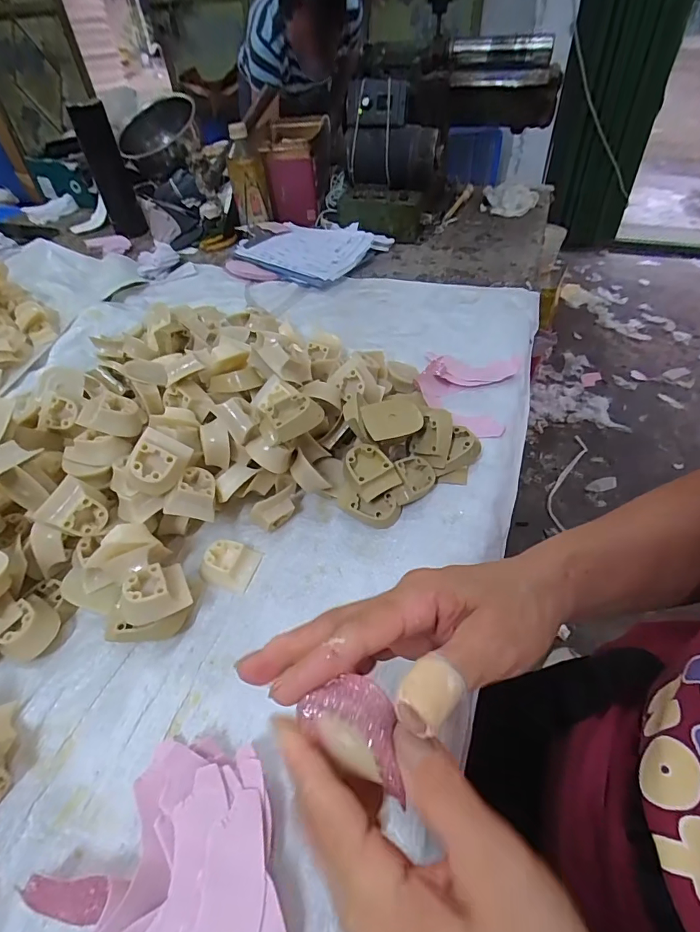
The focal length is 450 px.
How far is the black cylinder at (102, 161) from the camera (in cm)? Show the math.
Endpoints: (84, 104), (134, 238)
True span: about 27.8 cm
Span in the image = sqrt((134 - 84)^2 + (238 - 104)^2) = 143 px
Distance from the camera = focal length * true span / span in the image = 450 * 27.8 / 143 = 87.5 cm
